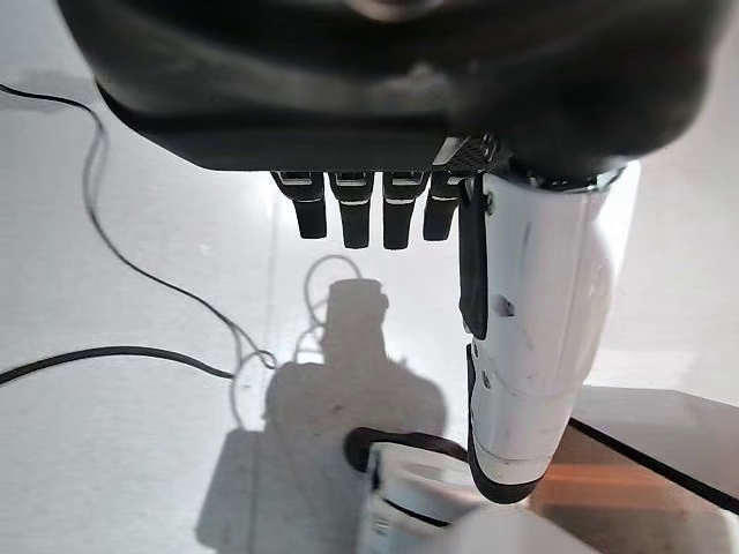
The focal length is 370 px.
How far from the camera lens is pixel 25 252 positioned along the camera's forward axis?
56.8 cm

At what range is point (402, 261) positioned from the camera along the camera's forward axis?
1.971ft

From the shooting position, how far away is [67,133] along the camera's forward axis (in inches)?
24.57

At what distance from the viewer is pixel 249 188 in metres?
0.617

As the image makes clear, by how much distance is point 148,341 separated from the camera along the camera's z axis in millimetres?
544

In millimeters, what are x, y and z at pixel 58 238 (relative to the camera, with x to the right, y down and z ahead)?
(-499, -54, 577)

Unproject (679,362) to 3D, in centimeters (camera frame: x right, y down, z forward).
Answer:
(46.5, 14.1, 58.3)

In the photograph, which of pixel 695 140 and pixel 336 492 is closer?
pixel 336 492

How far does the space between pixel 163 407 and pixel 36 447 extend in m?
0.170

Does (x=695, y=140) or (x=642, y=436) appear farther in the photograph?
(x=695, y=140)

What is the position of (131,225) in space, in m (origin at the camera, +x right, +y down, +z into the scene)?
(-0.393, -0.074, 0.588)

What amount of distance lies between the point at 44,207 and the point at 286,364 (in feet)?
1.519

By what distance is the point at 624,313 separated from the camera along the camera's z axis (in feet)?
1.963

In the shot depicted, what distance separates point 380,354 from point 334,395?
0.088m

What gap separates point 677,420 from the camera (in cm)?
56.1

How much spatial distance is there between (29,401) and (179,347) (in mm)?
209

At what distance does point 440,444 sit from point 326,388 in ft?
0.585

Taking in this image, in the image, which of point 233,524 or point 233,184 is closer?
point 233,524

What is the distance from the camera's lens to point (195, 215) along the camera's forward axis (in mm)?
599

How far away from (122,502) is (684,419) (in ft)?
2.630

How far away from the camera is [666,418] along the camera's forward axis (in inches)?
22.07
